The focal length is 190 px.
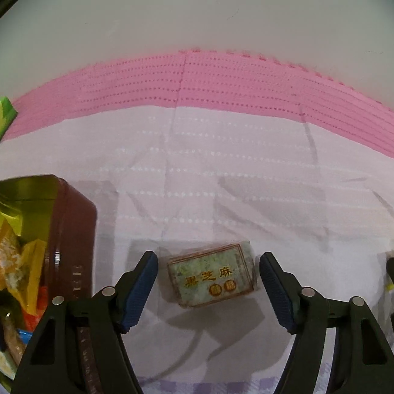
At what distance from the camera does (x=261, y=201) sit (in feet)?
0.467

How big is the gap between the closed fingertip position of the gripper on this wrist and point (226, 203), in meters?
0.042

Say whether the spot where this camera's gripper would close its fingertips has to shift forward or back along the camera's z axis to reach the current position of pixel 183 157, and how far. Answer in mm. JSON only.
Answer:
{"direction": "forward", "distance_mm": 29}

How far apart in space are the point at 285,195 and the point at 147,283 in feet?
0.405

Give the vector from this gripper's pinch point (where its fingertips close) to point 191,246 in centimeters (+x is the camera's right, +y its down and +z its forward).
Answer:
(-1.2, -0.5, 0.2)

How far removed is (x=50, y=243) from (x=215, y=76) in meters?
0.238

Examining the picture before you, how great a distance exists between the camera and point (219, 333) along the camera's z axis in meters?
0.106

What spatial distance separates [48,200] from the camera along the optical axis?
87mm

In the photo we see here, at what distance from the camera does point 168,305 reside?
0.377 feet

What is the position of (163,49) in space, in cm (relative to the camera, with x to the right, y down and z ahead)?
(-5.6, -23.1, 22.3)

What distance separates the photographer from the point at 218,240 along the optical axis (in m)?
0.132

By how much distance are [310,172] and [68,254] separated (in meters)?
0.204

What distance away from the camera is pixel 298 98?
0.191m

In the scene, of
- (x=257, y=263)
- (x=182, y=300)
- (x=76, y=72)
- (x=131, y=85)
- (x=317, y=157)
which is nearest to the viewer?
(x=182, y=300)

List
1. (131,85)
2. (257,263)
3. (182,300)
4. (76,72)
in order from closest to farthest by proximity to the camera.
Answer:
1. (182,300)
2. (257,263)
3. (131,85)
4. (76,72)

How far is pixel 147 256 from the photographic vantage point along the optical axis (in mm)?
105

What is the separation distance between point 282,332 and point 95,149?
232 mm

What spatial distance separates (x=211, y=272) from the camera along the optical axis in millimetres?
103

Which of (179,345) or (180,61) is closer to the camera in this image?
(179,345)

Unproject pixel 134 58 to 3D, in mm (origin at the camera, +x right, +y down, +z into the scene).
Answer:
(-100, -215, 221)

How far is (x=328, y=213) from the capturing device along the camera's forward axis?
0.137m

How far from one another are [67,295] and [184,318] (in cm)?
8.0

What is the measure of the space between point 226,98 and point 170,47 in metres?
0.149

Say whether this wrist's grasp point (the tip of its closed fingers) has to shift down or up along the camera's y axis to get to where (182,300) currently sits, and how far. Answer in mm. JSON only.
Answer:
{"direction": "down", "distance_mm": 21}

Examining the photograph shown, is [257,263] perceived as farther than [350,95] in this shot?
No

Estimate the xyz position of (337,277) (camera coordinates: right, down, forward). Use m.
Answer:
(0.120, 0.068, 0.116)
